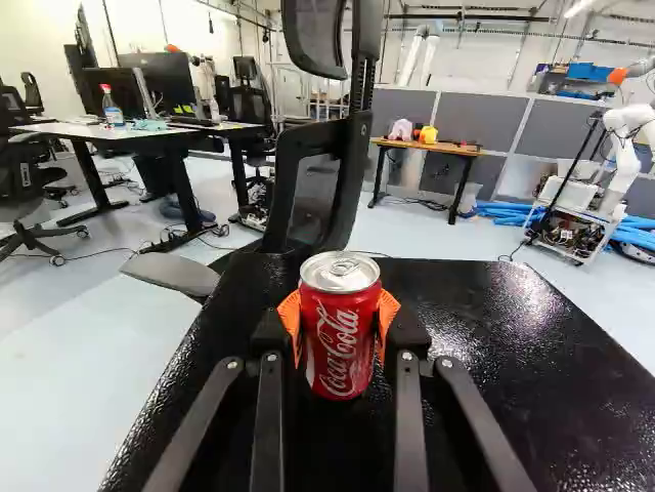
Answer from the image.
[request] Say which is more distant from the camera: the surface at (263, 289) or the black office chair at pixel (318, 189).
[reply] black office chair at pixel (318, 189)
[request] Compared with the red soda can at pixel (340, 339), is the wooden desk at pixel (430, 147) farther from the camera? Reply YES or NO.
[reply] YES
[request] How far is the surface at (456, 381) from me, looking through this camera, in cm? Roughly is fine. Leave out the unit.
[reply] 11
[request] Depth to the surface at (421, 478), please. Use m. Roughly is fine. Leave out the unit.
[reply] 0.08
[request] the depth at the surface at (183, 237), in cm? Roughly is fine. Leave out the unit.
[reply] 182
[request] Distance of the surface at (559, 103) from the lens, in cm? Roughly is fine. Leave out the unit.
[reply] 214
